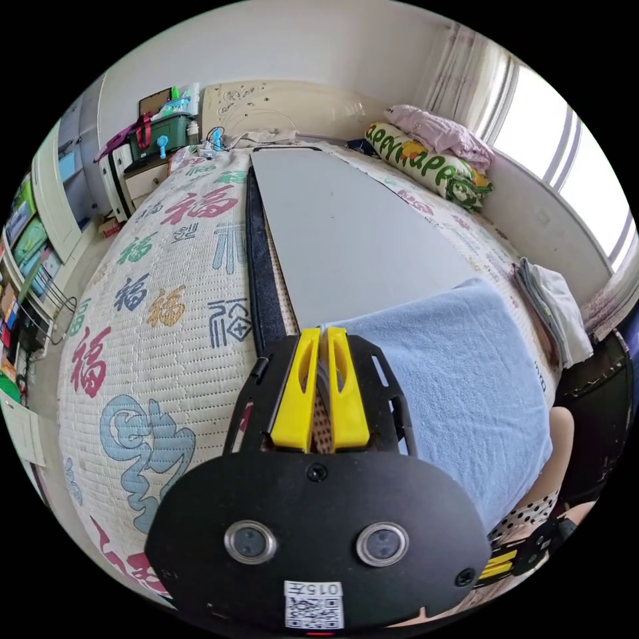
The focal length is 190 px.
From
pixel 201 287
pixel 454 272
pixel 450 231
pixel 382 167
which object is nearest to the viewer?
pixel 201 287

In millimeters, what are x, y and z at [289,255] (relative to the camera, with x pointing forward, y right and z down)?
(437, -80, -174)

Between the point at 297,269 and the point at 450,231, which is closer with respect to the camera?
the point at 297,269

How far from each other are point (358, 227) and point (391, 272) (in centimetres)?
21.0

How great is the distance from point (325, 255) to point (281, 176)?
0.679 meters

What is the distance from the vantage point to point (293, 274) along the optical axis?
1.334 ft

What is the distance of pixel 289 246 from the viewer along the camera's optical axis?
455 mm

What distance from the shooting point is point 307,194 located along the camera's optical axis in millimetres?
649

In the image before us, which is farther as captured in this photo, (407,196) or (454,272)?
(407,196)

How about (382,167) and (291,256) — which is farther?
(382,167)

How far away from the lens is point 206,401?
27.0cm

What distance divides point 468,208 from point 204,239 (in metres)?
2.321

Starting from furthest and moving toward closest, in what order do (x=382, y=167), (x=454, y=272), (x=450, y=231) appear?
1. (x=382, y=167)
2. (x=450, y=231)
3. (x=454, y=272)

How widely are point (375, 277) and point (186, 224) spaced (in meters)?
0.660

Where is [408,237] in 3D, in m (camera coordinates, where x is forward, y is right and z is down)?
(0.579, 0.307, -0.312)

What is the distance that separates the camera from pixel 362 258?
0.472 m

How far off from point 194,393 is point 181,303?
0.660ft

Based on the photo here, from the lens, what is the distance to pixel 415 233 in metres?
0.607

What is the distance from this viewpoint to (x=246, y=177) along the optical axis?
0.768m

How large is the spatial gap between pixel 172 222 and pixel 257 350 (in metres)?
0.659

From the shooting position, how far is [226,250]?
1.459 feet

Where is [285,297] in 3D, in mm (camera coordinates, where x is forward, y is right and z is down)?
(381, -76, -59)

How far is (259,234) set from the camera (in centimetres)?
47.8
